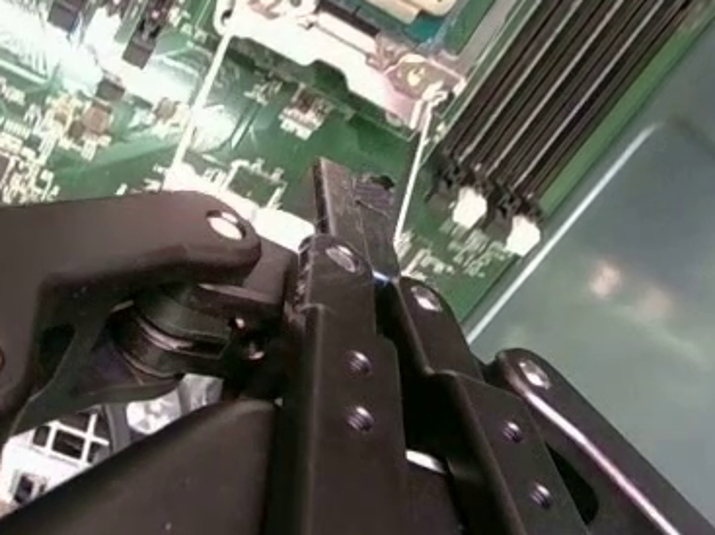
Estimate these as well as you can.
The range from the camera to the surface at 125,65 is 21 centimeters.
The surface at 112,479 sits 7 centimeters from the camera.
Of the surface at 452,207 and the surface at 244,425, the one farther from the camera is the surface at 452,207.
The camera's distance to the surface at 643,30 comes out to 22 centimeters.
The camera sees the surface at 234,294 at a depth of 11 centimeters.
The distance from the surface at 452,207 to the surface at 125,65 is 11 centimeters.
